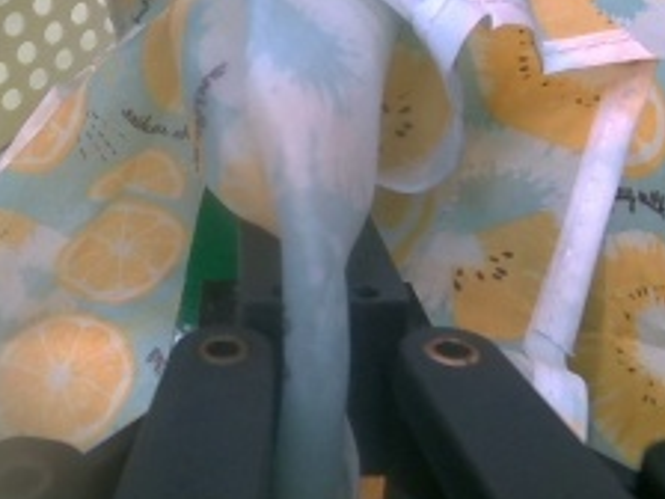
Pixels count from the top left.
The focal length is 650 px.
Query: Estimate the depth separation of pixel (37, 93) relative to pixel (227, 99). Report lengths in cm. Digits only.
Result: 17.1
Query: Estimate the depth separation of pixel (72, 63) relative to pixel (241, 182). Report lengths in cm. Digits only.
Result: 18.1
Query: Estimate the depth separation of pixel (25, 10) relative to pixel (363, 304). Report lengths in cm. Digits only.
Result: 15.3
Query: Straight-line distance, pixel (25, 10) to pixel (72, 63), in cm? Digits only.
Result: 4.1
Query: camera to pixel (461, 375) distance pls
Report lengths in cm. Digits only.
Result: 7.0
